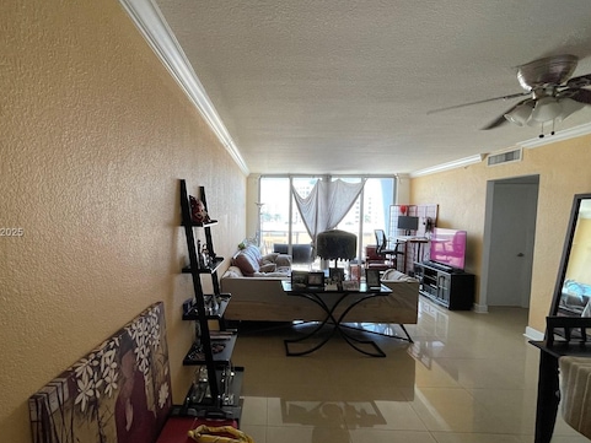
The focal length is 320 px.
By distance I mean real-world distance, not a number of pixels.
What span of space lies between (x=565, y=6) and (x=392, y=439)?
2.55 metres

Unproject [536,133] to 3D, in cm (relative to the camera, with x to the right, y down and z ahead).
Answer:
(274, -101, 412)

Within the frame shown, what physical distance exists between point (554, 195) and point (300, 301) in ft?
10.6

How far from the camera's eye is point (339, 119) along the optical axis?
3.32m

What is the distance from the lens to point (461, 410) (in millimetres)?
2655

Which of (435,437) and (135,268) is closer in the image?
(135,268)

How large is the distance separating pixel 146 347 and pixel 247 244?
15.7 feet

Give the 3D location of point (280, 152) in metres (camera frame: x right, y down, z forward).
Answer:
(-0.28, -1.09, 5.19)

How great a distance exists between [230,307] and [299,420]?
71.3 inches

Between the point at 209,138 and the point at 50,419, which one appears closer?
the point at 50,419

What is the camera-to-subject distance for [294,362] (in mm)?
3299

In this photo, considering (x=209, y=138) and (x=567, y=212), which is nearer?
(x=209, y=138)

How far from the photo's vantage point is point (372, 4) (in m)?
1.47

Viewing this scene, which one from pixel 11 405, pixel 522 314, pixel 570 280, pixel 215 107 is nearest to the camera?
pixel 11 405

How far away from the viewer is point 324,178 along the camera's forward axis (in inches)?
321

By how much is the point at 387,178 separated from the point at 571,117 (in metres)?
5.02

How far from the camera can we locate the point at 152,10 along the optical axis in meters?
1.42

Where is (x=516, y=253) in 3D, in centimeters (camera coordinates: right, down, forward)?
(353, 53, 566)

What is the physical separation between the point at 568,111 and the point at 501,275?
4203mm

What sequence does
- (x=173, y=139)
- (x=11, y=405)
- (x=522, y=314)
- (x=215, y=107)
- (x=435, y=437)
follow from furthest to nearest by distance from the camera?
(x=522, y=314)
(x=215, y=107)
(x=435, y=437)
(x=173, y=139)
(x=11, y=405)

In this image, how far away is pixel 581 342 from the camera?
7.36ft

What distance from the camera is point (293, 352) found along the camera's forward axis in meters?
3.53

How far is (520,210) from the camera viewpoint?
18.3 feet
